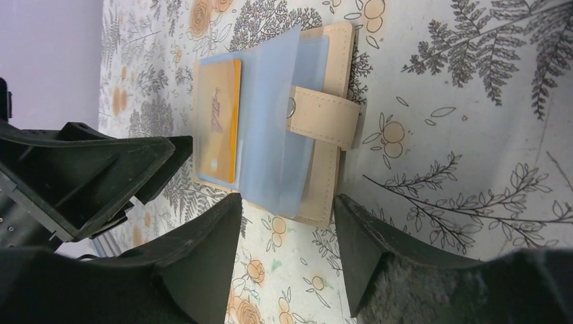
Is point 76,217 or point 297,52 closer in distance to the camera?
point 297,52

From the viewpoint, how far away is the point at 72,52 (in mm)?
522

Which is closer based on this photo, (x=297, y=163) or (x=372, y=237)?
(x=372, y=237)

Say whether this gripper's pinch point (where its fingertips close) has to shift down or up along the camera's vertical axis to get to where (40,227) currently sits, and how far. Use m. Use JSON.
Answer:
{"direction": "down", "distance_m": 0.027}

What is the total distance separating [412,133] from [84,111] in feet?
2.063

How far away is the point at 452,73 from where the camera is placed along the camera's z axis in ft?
0.372

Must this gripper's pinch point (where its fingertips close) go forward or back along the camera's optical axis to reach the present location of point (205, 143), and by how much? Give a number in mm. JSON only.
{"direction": "forward", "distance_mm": 82}

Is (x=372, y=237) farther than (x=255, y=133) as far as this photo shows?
No

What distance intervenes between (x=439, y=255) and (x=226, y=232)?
0.074m

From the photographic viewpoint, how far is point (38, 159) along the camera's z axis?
19.1 cm

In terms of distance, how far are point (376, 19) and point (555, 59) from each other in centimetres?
7.1

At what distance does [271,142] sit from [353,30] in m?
0.071

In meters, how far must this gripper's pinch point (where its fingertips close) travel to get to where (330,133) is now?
0.040

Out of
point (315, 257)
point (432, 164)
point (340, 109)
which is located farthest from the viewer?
point (315, 257)

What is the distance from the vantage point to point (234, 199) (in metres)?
0.134

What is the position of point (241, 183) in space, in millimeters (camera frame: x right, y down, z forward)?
(-31, 12, 190)

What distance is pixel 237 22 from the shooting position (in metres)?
0.215

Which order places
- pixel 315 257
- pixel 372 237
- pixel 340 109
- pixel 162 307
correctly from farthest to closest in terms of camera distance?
1. pixel 315 257
2. pixel 340 109
3. pixel 372 237
4. pixel 162 307

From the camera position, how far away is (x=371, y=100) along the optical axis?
139 mm

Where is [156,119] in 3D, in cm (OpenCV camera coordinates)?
(-15.2, -5.2, 33.3)

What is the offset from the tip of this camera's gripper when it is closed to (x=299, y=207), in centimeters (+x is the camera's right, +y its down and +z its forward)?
(0.7, 0.5, 1.2)

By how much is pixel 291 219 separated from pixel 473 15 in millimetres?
126

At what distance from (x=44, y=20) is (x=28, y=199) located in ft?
1.569

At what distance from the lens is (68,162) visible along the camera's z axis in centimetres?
19.4

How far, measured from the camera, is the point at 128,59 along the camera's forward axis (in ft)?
1.339

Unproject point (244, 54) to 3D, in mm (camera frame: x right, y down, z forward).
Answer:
(-30, -74, 194)

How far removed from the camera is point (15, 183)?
17.9 cm
